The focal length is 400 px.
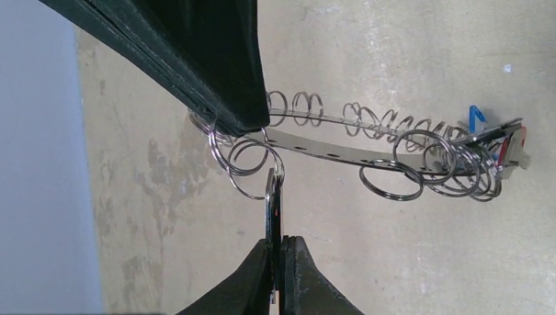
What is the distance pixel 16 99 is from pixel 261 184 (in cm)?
45.4

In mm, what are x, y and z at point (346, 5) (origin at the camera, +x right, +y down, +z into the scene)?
(59, -130, 339)

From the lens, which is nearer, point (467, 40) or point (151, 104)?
point (467, 40)

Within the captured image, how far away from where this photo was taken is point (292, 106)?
377 millimetres

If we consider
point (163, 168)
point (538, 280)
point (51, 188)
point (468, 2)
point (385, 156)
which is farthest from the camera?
point (51, 188)

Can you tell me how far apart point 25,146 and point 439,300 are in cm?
62.0

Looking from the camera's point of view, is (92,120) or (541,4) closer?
(541,4)

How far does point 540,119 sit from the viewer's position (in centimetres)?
24.6

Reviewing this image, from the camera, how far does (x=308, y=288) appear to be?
93 mm

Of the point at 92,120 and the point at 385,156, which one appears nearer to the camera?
the point at 385,156

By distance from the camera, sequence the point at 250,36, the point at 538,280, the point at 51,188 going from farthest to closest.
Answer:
the point at 51,188
the point at 538,280
the point at 250,36

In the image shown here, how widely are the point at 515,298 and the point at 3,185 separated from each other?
657 millimetres

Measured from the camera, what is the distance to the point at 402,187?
30.6 cm

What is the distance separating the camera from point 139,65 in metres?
0.12

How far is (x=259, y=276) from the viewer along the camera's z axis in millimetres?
102

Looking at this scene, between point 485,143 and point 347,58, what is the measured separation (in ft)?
0.44

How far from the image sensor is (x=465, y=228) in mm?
276

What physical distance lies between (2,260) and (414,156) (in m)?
0.59

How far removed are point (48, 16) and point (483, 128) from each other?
69.4 centimetres

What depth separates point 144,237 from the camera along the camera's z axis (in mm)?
543

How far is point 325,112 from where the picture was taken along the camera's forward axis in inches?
13.91

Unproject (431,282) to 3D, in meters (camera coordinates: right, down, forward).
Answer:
(0.118, 0.096, 0.291)

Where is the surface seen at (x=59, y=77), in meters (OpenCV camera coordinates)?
(-0.357, -0.130, 0.676)
